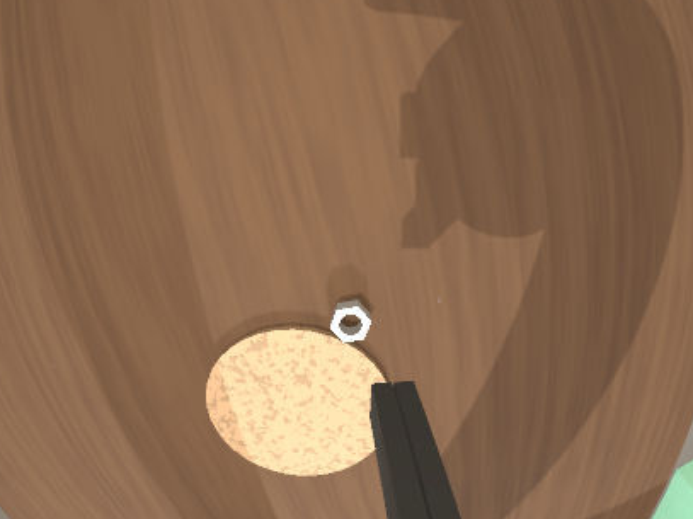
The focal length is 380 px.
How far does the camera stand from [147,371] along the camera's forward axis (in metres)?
0.18

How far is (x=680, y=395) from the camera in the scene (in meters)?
0.20

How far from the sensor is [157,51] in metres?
0.14

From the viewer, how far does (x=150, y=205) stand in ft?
0.53

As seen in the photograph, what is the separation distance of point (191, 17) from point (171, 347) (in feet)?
0.53

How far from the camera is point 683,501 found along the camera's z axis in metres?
1.22

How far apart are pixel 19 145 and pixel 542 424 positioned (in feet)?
1.11

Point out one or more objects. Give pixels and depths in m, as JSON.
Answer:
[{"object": "nut", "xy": [349, 330], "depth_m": 0.173}, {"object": "coaster", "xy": [295, 400], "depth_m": 0.184}]

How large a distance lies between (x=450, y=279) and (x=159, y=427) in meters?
0.18

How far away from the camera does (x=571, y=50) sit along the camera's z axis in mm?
141

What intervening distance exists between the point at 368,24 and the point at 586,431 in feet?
0.86

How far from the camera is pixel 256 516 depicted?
8.58 inches

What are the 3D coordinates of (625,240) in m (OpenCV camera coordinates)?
(0.147, -0.011, 0.166)

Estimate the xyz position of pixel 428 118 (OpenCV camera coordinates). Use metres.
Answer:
(0.035, -0.059, 0.151)

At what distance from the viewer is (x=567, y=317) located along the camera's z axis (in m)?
0.18
